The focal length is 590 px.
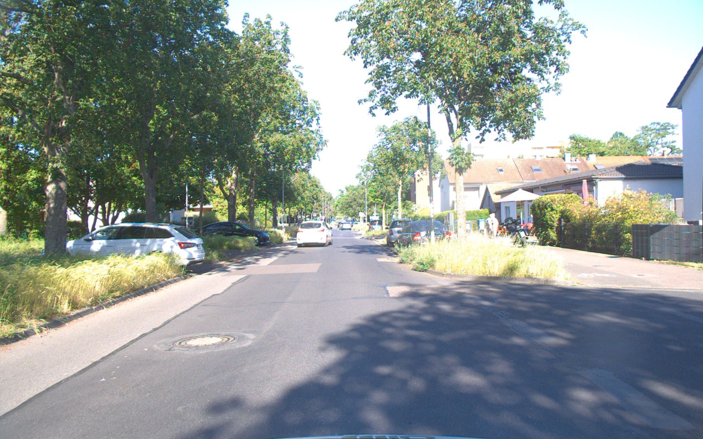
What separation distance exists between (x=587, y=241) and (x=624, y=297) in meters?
12.9

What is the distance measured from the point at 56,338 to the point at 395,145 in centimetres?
3146

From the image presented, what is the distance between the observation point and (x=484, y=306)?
32.8ft

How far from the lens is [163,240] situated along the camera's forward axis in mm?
17600

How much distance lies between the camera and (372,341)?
23.7ft

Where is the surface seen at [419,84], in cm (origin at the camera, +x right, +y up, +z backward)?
(197, 401, -1890)

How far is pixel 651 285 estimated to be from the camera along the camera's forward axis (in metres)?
12.8

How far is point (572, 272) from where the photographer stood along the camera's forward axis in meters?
15.1

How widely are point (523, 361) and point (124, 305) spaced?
8.28 m

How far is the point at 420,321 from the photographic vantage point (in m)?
8.61

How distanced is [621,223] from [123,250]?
1617 cm

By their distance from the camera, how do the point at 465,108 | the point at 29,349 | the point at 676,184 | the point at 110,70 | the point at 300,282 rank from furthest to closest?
the point at 676,184
the point at 465,108
the point at 110,70
the point at 300,282
the point at 29,349

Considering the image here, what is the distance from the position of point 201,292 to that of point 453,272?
665 centimetres

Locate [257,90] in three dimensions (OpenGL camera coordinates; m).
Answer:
(-4.37, 5.26, -25.91)

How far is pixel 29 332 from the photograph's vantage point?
8.50 metres

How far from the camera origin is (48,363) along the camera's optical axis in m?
6.63

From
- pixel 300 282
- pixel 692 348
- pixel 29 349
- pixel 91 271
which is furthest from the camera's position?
pixel 300 282

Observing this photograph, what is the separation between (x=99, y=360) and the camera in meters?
6.67

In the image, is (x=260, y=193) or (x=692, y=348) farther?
(x=260, y=193)

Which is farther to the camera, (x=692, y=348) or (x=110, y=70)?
(x=110, y=70)

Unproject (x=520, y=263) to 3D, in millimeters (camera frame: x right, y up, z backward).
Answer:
(4037, -1109, -14589)

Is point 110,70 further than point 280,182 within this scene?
No

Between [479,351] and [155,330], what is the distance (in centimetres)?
453
